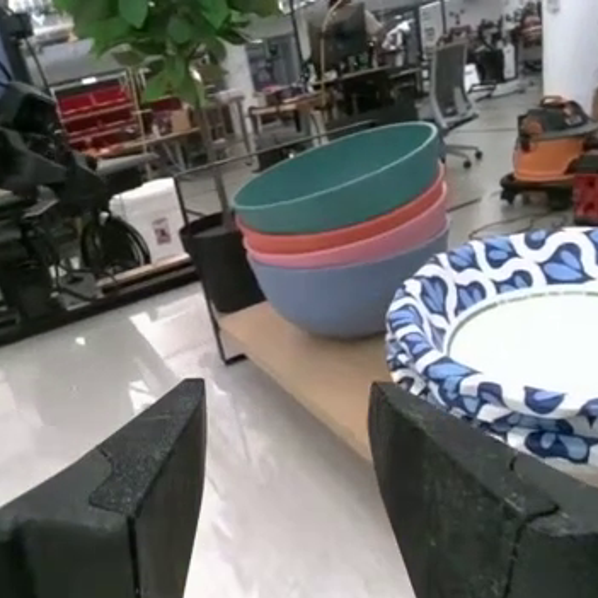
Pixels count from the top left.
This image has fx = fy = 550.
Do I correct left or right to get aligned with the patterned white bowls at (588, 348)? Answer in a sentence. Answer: To bring the tool in line with the patterned white bowls at (588, 348), nudge it right.
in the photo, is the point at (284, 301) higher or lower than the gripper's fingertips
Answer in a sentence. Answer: The point at (284, 301) is higher in the photo.
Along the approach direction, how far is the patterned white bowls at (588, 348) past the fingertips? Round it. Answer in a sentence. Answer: Along the tool axis, the patterned white bowls at (588, 348) sit beyond the tool tip by 7 in.
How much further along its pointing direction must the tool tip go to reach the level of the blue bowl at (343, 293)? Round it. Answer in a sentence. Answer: Ignoring sideways offset, the blue bowl at (343, 293) is ahead of the fingertips along the approach axis by 10 in.
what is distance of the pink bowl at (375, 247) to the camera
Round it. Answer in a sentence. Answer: The camera is separated from the pink bowl at (375, 247) by 14 in.
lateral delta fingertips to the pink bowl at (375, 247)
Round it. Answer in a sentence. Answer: The TCP must translate sideways to align with the pink bowl at (375, 247), by 3 in to the right.
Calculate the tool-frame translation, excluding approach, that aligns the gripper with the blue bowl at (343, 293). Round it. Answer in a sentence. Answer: The in-plane displacement from the gripper axis to the blue bowl at (343, 293) amounts to 3 in to the right and 3 in down.
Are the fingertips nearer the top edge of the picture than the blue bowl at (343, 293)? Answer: No.
